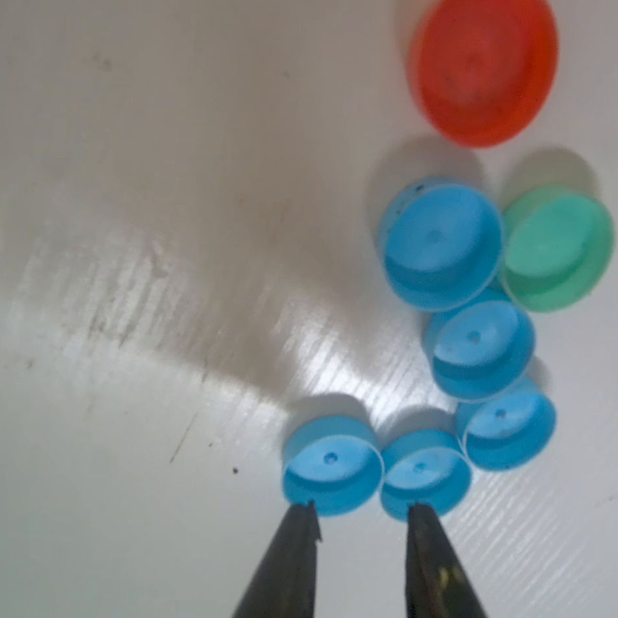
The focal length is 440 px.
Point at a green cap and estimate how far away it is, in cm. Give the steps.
Location: (557, 224)
Opposite edges: (554, 310), (561, 186)
Size in the image = sqrt((561 - 554)**2 + (310 - 186)**2) = 124 px
True size ~ 2.8 cm
Depth = focal length * true size / size in the image = 440 * 2.8 / 124 = 9.9 cm
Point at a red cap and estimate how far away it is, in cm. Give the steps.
Location: (483, 55)
Opposite edges: (436, 5), (537, 113)
Size in the image = sqrt((537 - 436)**2 + (113 - 5)**2) = 148 px
True size ~ 2.6 cm
Depth = focal length * true size / size in the image = 440 * 2.6 / 148 = 7.7 cm
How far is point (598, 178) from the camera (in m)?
0.098
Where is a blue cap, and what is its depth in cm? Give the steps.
Location: (439, 235)
Opposite edges: (440, 178), (440, 310)
Size in the image = 310 - 178 = 132 px
True size ~ 2.7 cm
Depth = focal length * true size / size in the image = 440 * 2.7 / 132 = 9.0 cm
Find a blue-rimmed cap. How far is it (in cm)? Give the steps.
Location: (426, 467)
Opposite edges: (383, 480), (469, 466)
Size in the image = sqrt((469 - 383)**2 + (480 - 466)**2) = 87 px
True size ~ 2.4 cm
Depth = focal length * true size / size in the image = 440 * 2.4 / 87 = 12.1 cm
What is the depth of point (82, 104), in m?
0.075
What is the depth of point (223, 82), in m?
0.078
